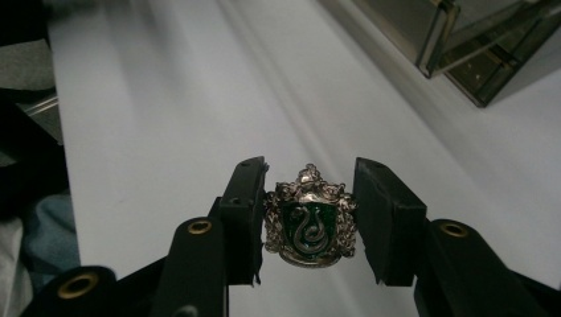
> What's the z-distance of the silver crest badge from the camera?
approx. 0.084m
> Before I do anything, I need to know how wide the silver crest badge is.
approx. 0.026m
